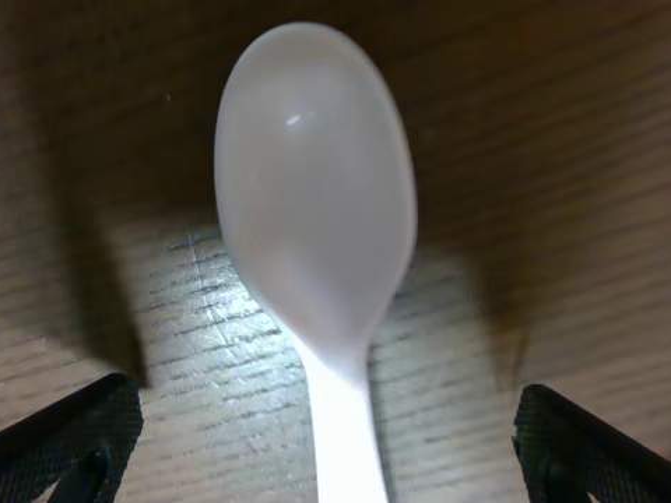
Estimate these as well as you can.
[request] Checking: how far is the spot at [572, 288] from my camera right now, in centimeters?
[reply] Around 9.5 centimeters.
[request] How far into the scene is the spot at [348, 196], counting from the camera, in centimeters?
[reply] Around 8.1 centimeters.
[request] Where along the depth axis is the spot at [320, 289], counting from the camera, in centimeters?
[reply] Around 8.9 centimeters.
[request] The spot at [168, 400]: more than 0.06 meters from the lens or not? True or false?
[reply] True.
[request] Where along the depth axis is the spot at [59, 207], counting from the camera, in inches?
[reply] Around 3.3 inches.
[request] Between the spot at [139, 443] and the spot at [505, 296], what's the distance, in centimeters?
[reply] Around 9.2 centimeters.
